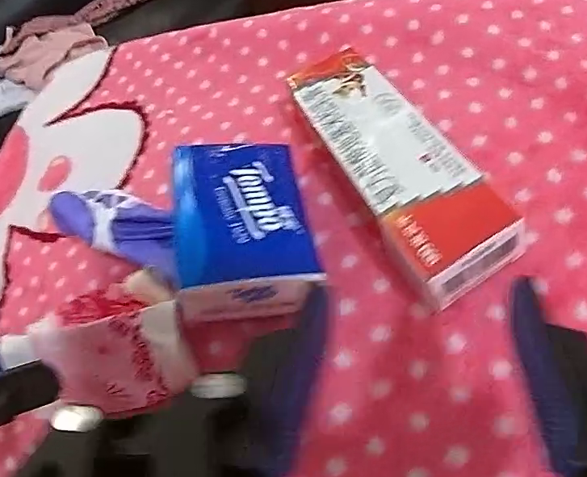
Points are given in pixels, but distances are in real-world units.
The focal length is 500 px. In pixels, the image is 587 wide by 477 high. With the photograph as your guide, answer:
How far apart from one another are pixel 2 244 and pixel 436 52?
0.31 m

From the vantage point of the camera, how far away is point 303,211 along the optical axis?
0.20 m

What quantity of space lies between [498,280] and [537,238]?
2.3 cm

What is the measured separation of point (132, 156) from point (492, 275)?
22.6 cm

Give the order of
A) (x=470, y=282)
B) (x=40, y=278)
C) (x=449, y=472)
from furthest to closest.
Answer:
(x=40, y=278) → (x=470, y=282) → (x=449, y=472)

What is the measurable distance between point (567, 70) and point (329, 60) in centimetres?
12.0

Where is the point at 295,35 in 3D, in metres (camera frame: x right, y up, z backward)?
(-0.002, 0.124, -0.291)

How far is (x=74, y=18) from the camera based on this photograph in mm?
884

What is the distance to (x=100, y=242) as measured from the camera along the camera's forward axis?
9.06 inches

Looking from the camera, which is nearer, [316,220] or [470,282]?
[470,282]

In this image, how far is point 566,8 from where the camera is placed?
21.6 cm

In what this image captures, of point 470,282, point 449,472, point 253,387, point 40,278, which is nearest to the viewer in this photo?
point 253,387

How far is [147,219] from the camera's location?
0.23 m

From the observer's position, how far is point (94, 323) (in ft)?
0.59

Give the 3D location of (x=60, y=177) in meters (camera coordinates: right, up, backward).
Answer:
(-0.165, 0.036, -0.319)

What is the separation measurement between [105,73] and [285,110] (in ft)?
0.62

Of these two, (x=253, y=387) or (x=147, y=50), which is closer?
(x=253, y=387)

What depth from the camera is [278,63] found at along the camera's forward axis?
293 mm

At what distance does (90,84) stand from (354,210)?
271 mm

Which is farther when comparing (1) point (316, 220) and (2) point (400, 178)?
(1) point (316, 220)

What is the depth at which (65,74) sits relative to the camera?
389 millimetres

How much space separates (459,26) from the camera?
0.24 metres

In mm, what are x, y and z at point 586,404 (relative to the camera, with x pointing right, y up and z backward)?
(48, -31, -71)
